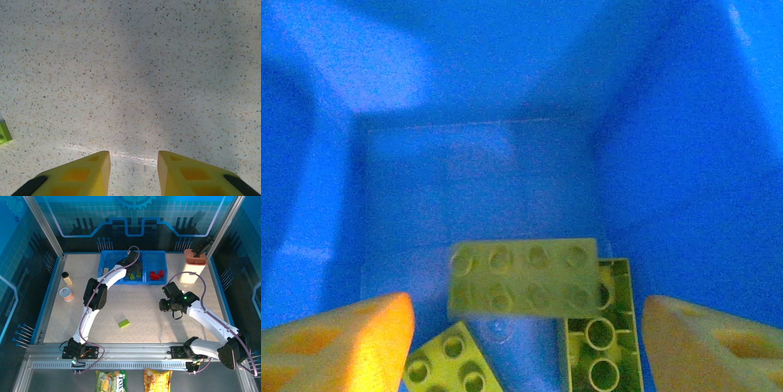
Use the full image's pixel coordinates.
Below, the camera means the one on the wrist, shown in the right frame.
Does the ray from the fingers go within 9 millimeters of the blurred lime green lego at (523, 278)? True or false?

false

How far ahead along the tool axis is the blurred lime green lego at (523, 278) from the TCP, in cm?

3.7 centimeters

